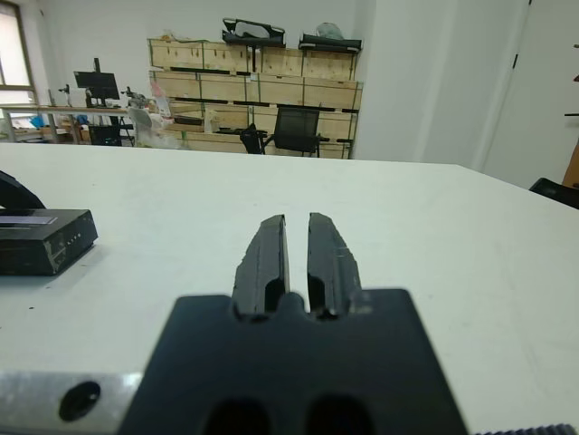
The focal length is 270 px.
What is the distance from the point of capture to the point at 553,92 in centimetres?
196.0

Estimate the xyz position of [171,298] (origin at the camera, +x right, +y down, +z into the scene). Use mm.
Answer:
(-79, 41, 167)

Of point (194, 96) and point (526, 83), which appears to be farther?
point (194, 96)

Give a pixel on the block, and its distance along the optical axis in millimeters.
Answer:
(41, 237), 175 millimeters

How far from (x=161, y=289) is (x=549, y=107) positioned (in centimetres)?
288.5

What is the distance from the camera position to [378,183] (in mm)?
513

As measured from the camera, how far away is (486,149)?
265.5 centimetres

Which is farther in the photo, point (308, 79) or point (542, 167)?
point (308, 79)

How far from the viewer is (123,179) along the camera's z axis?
0.425m

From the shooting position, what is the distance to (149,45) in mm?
2688

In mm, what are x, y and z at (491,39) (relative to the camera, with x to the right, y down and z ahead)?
(1705, -1706, 2316)

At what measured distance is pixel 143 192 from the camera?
0.372 metres

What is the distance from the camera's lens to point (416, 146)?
2.719 m

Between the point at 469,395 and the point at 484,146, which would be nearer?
the point at 469,395

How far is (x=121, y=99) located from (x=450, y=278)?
4.246 metres

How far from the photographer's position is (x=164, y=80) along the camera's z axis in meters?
2.789

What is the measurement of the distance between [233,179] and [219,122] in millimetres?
2769

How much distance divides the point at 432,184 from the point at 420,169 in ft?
0.598
